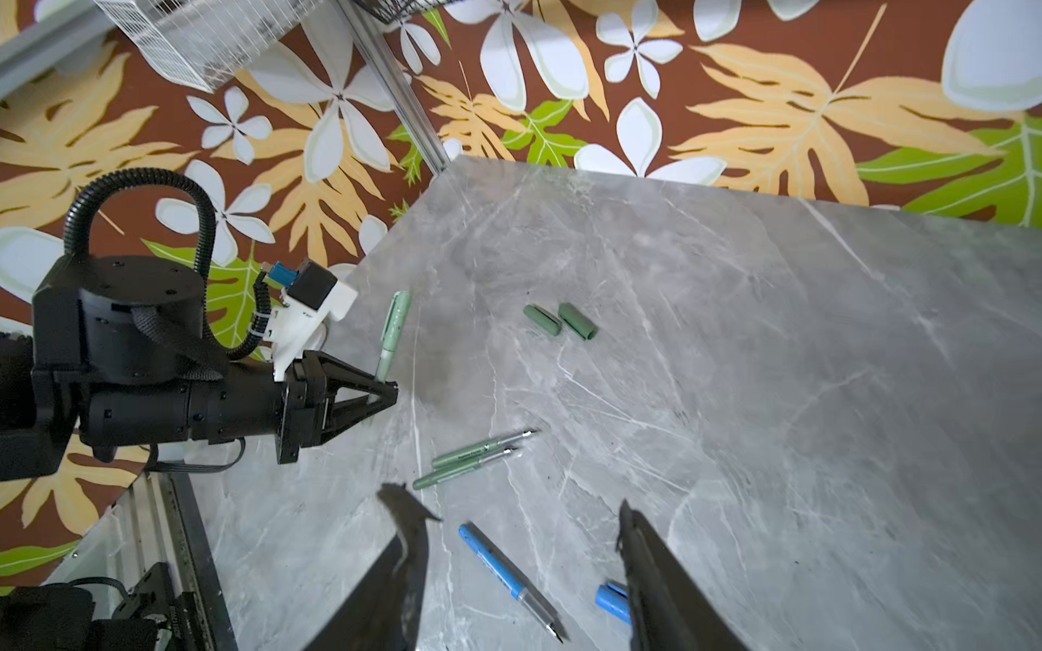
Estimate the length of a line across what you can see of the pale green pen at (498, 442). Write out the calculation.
Physical span ≈ 12.2 cm
Edges: (431, 464), (536, 430)
Span in the image = sqrt((536 - 431)^2 + (464 - 430)^2) = 110 px
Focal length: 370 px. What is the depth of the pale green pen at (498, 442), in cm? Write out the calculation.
Distance = focal length * physical span / span in the image = 370 * 12.2 / 110 = 41.0 cm
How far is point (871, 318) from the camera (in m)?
0.318
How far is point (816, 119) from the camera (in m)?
0.352
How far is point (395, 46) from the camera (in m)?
0.643
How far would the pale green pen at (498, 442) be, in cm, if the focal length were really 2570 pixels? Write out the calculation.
Distance = focal length * physical span / span in the image = 2570 * 12.2 / 110 = 285.0 cm
